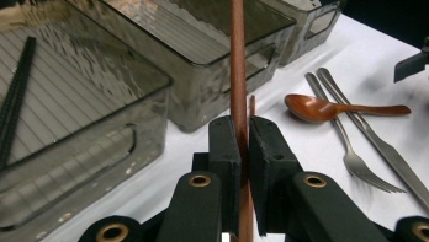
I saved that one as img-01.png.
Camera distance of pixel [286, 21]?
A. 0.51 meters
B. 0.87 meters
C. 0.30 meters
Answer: C.
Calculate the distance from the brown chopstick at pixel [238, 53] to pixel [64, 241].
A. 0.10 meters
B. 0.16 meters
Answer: B.
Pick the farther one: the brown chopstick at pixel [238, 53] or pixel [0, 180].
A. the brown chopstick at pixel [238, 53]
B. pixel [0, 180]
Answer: A.
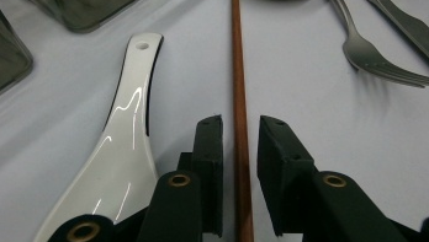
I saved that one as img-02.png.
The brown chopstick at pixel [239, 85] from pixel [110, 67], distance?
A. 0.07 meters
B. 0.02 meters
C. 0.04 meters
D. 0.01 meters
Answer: A.
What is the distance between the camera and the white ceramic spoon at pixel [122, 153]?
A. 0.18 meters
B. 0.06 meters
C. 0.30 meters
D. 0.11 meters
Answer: D.
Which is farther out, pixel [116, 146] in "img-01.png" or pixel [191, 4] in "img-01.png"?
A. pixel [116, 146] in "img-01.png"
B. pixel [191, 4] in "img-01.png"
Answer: B.
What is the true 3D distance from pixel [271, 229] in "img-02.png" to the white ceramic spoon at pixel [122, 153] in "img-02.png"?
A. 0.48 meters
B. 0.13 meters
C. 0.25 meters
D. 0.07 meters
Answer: D.
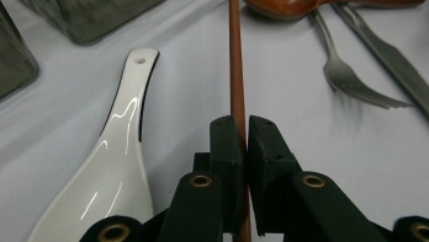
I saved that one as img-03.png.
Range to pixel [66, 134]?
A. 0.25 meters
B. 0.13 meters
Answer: B.
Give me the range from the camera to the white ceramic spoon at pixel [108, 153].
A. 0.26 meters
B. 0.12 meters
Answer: B.
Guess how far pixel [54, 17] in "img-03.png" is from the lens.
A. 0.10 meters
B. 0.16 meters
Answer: B.
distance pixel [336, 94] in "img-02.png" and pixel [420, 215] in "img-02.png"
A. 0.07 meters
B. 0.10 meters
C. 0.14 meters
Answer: A.
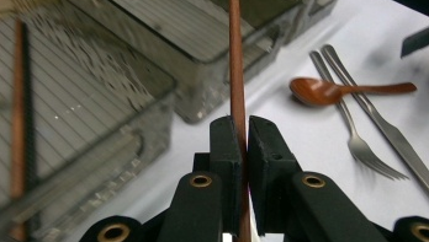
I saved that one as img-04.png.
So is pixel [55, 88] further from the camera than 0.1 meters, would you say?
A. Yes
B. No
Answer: A.
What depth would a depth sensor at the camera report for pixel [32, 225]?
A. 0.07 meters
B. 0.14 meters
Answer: B.
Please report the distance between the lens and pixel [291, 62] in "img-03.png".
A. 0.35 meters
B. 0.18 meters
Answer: B.
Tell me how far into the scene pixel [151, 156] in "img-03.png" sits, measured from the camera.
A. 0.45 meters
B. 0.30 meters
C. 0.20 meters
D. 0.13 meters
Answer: D.
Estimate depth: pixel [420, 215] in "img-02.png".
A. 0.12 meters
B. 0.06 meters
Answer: A.
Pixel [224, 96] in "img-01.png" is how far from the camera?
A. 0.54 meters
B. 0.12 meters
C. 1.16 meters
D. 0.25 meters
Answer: D.
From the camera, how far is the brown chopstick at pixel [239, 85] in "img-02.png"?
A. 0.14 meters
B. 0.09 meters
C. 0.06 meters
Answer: A.
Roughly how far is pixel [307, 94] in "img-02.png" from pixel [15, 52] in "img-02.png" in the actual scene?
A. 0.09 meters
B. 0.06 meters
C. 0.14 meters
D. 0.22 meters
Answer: C.
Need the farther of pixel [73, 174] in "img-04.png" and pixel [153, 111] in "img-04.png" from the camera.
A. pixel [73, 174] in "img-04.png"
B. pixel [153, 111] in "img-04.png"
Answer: B.
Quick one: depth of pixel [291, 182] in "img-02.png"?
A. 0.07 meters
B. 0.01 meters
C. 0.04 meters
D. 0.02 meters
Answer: A.
